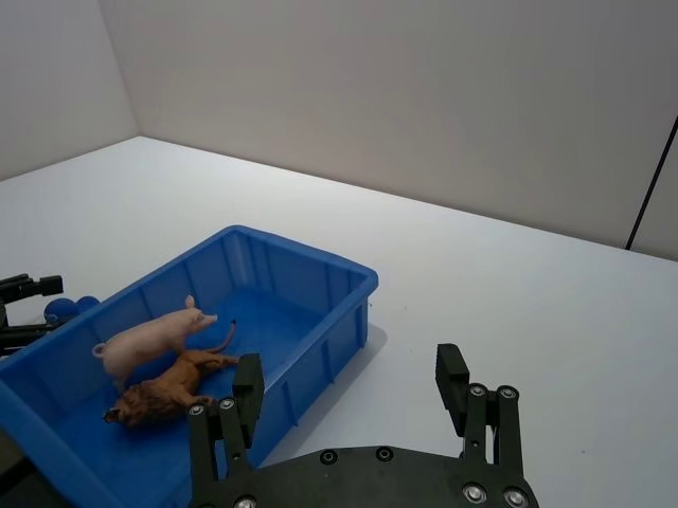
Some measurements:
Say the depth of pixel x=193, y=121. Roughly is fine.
That's 84 centimeters.
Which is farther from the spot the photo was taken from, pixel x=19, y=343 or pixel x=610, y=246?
Farther: pixel x=610, y=246
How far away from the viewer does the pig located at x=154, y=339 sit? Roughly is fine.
Roughly 34 centimeters from the viewpoint.
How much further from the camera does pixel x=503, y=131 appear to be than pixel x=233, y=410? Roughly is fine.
It's 35 centimeters farther away.
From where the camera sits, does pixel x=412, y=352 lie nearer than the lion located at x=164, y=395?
no
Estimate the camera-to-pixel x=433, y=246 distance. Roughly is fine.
Pixel x=433, y=246 sits about 51 centimeters away.
